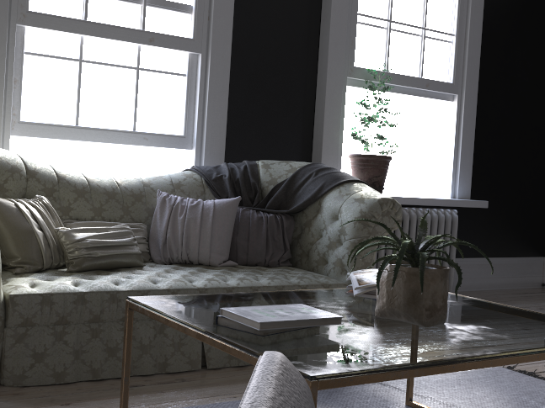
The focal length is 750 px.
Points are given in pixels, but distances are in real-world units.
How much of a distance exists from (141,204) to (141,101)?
1.00m

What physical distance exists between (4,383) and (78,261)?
780 millimetres

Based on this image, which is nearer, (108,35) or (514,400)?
(514,400)

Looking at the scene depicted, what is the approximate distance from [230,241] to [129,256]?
0.71 metres

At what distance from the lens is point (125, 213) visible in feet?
15.2

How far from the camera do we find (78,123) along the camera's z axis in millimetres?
5115

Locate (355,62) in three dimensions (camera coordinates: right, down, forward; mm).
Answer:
(707, -1214, 6403)

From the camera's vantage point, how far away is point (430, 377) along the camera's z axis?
4.03 m

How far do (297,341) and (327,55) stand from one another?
4.38 meters

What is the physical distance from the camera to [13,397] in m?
3.22

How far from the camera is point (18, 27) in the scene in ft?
15.8

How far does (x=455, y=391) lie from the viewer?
3783 mm

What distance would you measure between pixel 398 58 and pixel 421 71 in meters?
0.30

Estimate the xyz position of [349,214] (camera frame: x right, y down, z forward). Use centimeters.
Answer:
(47, 7, 457)

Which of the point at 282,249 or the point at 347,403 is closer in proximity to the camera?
the point at 347,403

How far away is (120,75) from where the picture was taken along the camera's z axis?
527 cm

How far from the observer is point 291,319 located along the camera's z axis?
2.17 meters

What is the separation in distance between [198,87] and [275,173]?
1005 millimetres

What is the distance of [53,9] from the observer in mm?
4912

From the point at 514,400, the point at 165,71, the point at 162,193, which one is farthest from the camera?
the point at 165,71

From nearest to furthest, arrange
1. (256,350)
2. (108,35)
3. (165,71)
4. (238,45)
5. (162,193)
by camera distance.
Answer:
(256,350) → (162,193) → (108,35) → (165,71) → (238,45)

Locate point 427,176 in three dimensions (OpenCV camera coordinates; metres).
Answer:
(1.55, -0.28, 7.52)

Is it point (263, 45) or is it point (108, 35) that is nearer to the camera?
point (108, 35)
